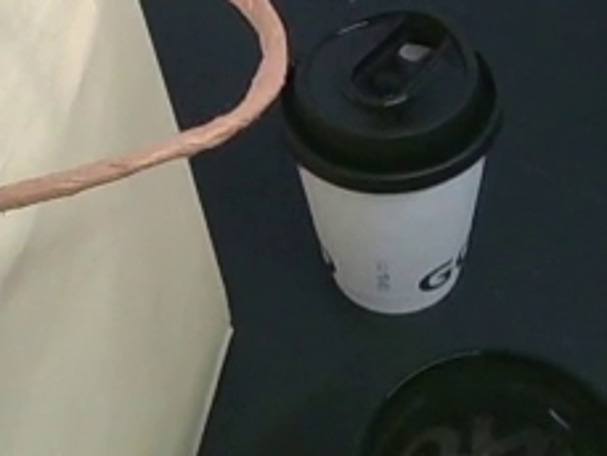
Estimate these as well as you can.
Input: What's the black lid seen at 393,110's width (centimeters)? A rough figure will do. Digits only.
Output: 8
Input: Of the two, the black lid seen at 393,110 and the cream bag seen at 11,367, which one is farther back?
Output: black lid
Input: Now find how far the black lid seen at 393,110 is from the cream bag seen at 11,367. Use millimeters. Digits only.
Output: 184
